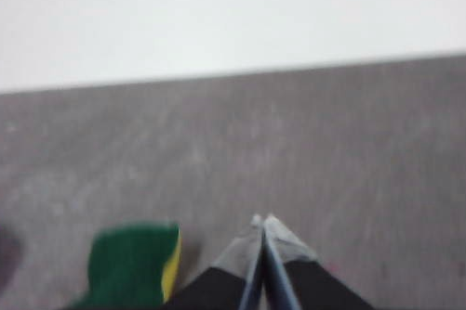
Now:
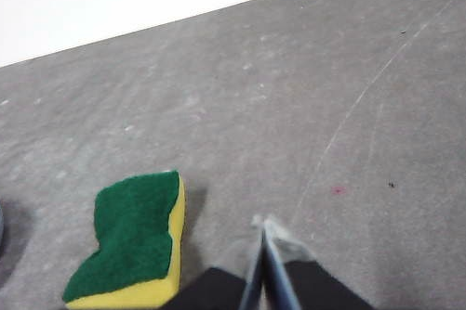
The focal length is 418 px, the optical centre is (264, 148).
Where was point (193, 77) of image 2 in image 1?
[201, 134]
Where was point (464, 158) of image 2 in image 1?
[456, 256]
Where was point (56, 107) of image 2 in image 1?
[63, 141]
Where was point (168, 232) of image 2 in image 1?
[162, 285]
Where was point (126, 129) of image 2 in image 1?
[130, 174]
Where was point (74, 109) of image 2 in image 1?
[81, 146]
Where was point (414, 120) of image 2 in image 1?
[410, 211]
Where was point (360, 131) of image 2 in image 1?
[358, 213]
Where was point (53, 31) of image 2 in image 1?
[73, 69]
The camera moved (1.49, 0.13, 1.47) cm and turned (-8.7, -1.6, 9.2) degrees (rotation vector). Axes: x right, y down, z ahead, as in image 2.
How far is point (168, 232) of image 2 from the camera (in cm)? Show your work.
In image 1: (162, 285)
Lens distortion: small
Without the rotation = (162, 285) rotated by (8.7, 1.6, -9.2) degrees = (195, 230)
Shift in x = 195 − 168 = 27 px
Pixels from centre = 195 − 264 = -69 px
Depth = (focal length × move right − pixels from centre × move ahead) ÷ shift = (418 × 1.49 − (-69) × 1.47) ÷ 27 = (622.82 − (-101.43)) ÷ 27 = 724.25 ÷ 27 = 26.8 cm
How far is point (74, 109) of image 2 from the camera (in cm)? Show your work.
In image 1: (81, 146)
Lens distortion: small
Without the rotation = (81, 146) rotated by (8.7, 1.6, -9.2) degrees = (90, 111)
Shift in x = 90 − 74 = 16 px
Pixels from centre = 90 − 264 = -174 px
Depth = (focal length × move right − pixels from centre × move ahead) ÷ shift = (418 × 1.49 − (-174) × 1.47) ÷ 16 = (622.82 − (-255.78)) ÷ 16 = 878.6 ÷ 16 = 54.9 cm
